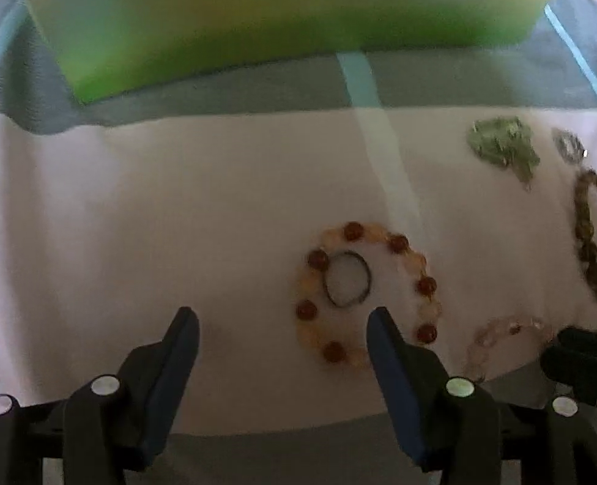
- Camera distance of the spot at pixel column 297, row 21? (in m)
= 0.148
- Need to know if the spot at pixel column 225, row 11 is further from the camera than the spot at pixel column 540, row 291. (yes/no)
= no
- is the spot at pixel column 2, row 219 closer than 0.05 m to the camera
(yes/no)
= no
